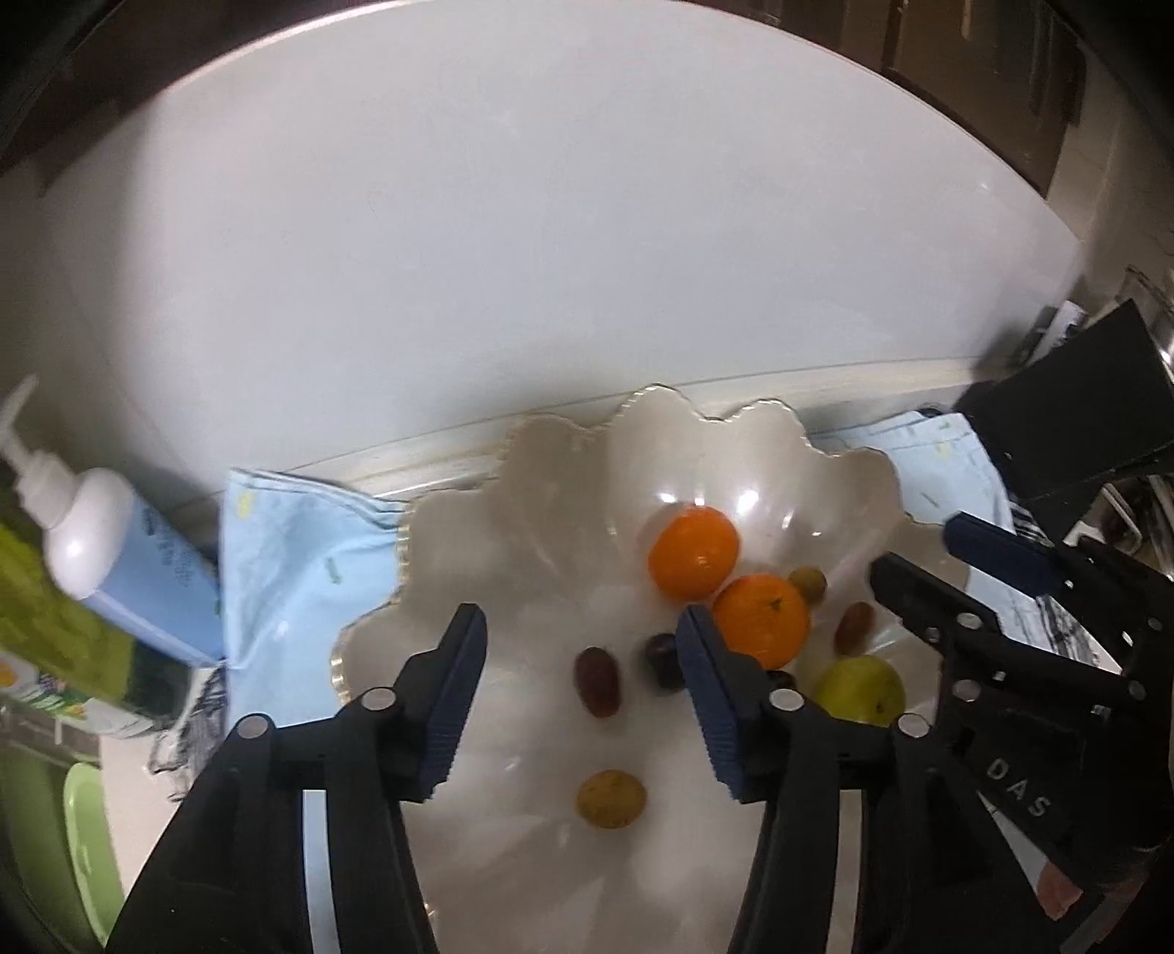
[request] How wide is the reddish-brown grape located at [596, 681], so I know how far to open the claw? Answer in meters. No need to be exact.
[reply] 0.02
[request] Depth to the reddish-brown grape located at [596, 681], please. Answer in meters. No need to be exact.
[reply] 0.18
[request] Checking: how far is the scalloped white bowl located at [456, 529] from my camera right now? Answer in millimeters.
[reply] 179
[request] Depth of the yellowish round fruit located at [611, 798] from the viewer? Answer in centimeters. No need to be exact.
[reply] 15
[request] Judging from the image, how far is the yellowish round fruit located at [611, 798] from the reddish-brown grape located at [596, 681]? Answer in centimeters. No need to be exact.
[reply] 5
